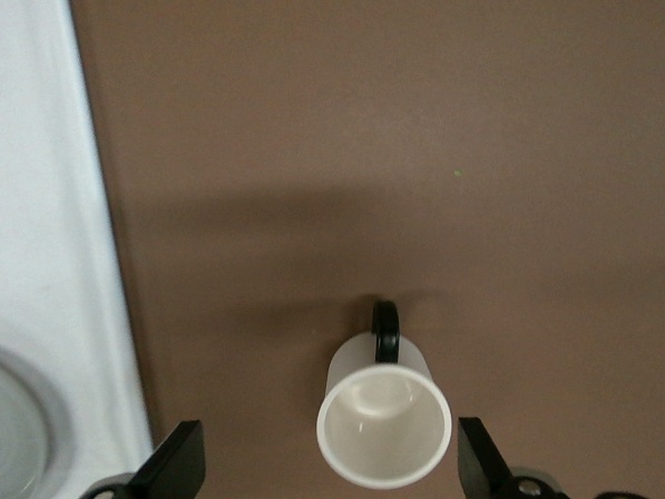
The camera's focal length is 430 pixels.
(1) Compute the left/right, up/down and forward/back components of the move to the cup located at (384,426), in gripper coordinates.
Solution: 3.5 cm right, 10.4 cm down, 20.7 cm forward
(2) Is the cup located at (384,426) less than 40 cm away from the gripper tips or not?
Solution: yes
